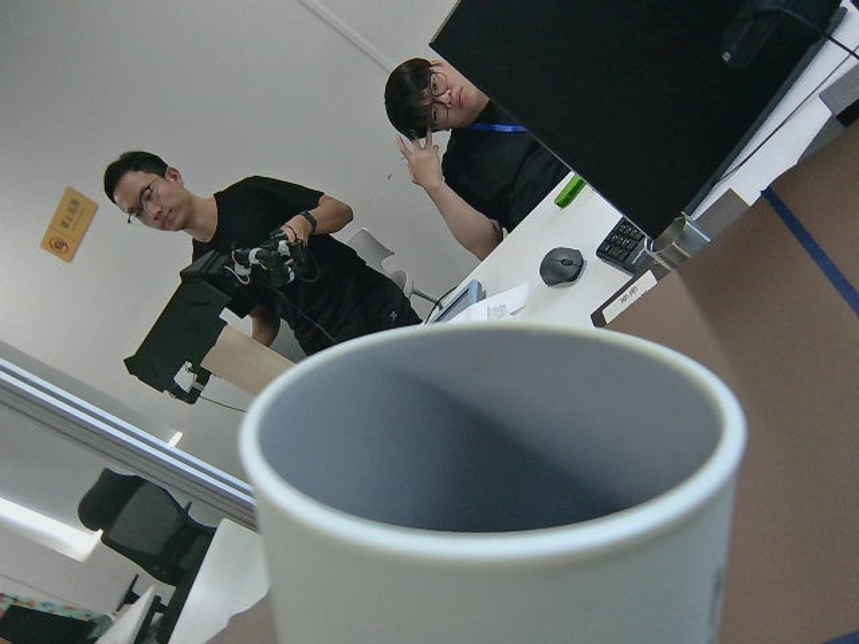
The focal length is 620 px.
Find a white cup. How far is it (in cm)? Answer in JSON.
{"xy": [497, 482], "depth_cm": 14.9}
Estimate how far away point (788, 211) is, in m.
0.58
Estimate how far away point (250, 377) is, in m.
1.65
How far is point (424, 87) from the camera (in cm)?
160.1
